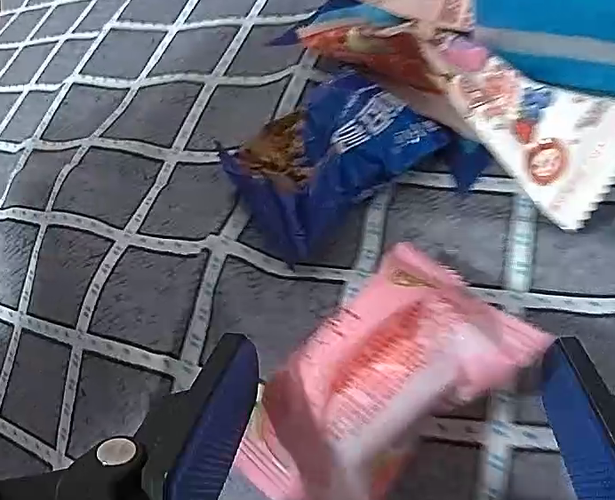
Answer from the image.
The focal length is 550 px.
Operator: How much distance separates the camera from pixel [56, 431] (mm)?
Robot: Roughly 155 millimeters from the viewpoint.
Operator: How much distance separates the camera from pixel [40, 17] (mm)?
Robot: Roughly 307 millimeters from the viewpoint.
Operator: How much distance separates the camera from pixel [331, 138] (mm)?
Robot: Roughly 162 millimeters from the viewpoint.
